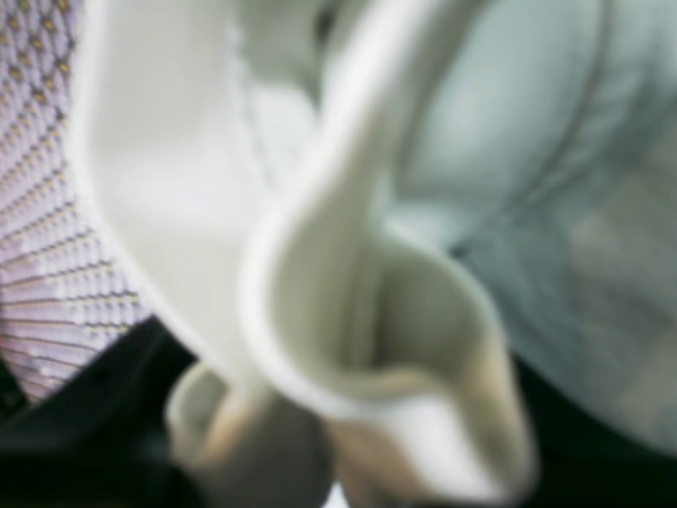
What's the depth to the spot at pixel x=568, y=382? No need to be exact. Say it as you would aloud.

one hundred twelve millimetres

For this photo, is the spot at pixel x=674, y=237 or the spot at pixel x=3, y=86 closer to the camera?

the spot at pixel x=674, y=237

Can you measure the spot at pixel x=541, y=350 to the spot at pixel x=533, y=341? No need to be exact. Say it as you would aloud.

four millimetres

What is the depth value of the spot at pixel x=533, y=341? No need to be exact. Say it as you would aloud.

one hundred eleven millimetres

Depth estimate for the spot at pixel x=505, y=313, please. No need to be exact. Say it as you would aloud.

one hundred five millimetres

Let me check the distance from the spot at pixel x=568, y=382 to the spot at pixel x=622, y=226. No need to be exact. Say it as you would aloud.

forty-six millimetres

